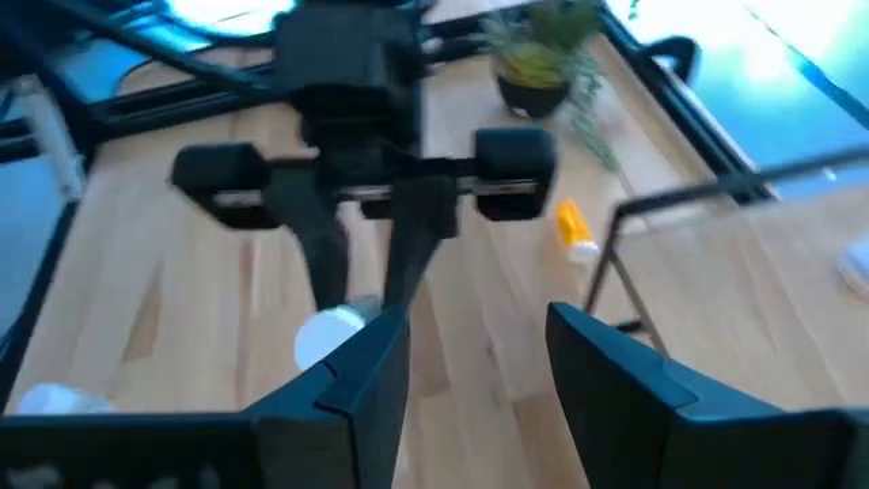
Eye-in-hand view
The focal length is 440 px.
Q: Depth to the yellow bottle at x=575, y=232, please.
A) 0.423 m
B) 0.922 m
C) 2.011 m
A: A)
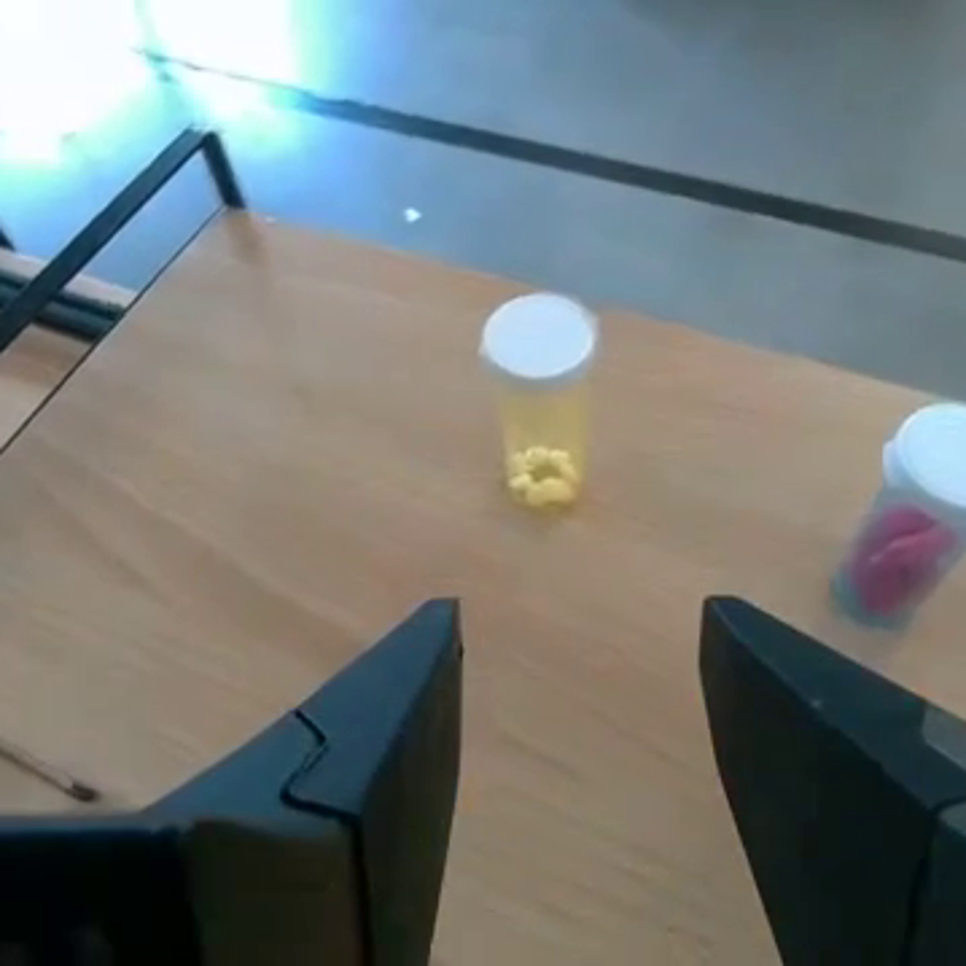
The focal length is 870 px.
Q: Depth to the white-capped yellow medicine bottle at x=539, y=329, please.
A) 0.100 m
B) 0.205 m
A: B)
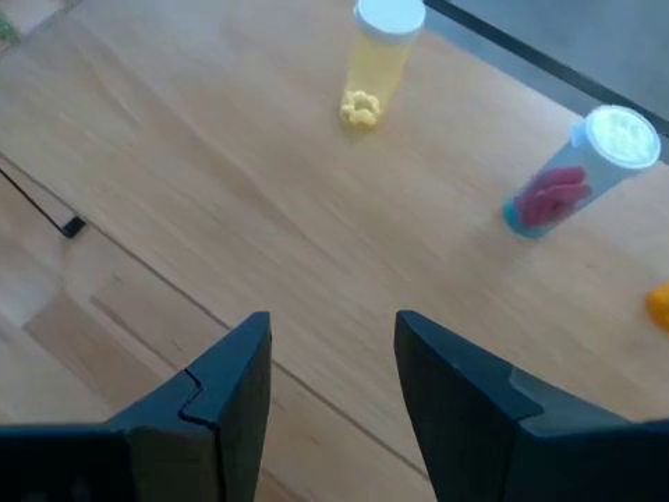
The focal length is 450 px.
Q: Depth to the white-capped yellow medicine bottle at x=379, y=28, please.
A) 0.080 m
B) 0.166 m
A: B)
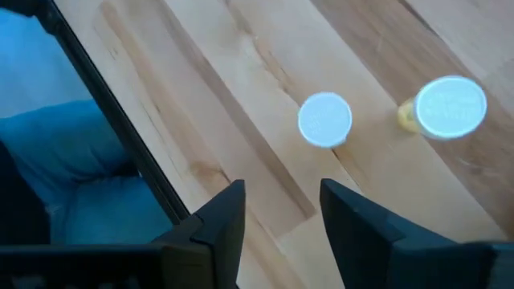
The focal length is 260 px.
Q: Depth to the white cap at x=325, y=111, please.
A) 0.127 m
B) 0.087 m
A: A)
